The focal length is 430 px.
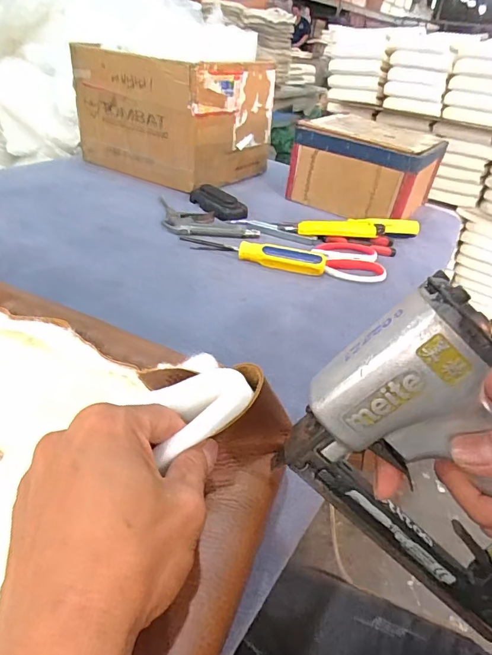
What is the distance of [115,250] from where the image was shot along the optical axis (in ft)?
1.796

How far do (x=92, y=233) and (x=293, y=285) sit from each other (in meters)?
0.282

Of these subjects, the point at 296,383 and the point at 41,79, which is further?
the point at 41,79

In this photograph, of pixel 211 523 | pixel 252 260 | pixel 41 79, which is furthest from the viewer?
pixel 41 79

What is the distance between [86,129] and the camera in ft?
2.708

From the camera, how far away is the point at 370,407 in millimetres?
210

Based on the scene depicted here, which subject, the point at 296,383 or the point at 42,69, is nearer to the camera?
the point at 296,383

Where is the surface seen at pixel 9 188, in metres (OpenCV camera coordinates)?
(-0.378, -0.223, 0.692)

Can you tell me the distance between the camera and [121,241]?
0.571 metres

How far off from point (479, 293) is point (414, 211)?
44.17 inches

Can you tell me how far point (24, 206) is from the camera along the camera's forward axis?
0.638 meters

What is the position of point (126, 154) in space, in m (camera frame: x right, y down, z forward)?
(-0.221, -0.320, 0.799)

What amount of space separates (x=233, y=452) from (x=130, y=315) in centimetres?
22.8

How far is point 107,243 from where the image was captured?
22.12 inches

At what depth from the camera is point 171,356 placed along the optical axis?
348 millimetres

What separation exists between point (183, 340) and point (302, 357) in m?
0.119

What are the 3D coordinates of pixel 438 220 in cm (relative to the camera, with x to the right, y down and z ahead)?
(35.6, -19.8, 80.0)

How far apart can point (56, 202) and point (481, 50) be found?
4.803 ft

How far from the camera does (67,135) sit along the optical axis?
137.5 cm

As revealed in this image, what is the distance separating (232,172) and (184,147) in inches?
5.77

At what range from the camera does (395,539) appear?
0.825 ft

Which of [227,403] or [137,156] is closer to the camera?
[227,403]

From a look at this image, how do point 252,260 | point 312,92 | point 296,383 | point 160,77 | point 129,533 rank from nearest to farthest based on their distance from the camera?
point 129,533 → point 296,383 → point 252,260 → point 160,77 → point 312,92
